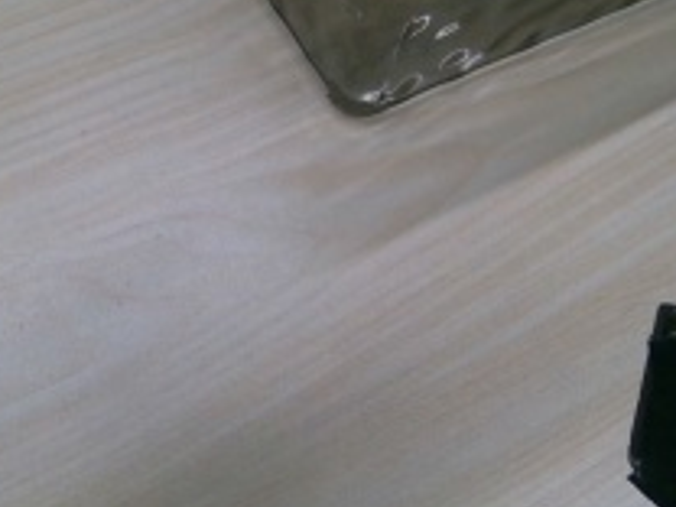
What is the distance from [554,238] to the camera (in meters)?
0.208

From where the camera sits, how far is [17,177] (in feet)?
0.615

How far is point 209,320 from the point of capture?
0.180m

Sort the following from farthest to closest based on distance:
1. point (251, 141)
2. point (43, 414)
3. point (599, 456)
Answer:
point (251, 141), point (599, 456), point (43, 414)

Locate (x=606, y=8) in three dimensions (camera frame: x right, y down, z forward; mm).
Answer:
(81, -76, 238)

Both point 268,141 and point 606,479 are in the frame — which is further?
point 268,141

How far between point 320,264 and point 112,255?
56 mm

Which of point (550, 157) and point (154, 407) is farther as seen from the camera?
point (550, 157)

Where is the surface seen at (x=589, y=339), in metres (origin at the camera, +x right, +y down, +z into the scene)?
(0.065, 0.023, 0.197)

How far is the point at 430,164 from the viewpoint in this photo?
212 millimetres

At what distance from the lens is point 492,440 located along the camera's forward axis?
0.180 metres

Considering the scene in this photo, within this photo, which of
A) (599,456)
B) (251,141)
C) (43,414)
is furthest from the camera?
(251,141)

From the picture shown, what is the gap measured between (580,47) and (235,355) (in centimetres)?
14.8

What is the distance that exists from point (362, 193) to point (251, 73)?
0.051 metres

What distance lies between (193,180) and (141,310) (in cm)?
4.1

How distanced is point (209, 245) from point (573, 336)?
99 mm

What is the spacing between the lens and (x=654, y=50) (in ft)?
0.797

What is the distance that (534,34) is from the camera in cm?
22.5

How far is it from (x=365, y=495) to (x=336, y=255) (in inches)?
2.49

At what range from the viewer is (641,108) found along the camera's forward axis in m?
0.232

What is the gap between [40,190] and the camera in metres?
0.187

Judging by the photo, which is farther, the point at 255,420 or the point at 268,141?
the point at 268,141

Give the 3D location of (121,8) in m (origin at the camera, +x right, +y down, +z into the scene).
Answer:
(-0.068, -0.077, 0.218)
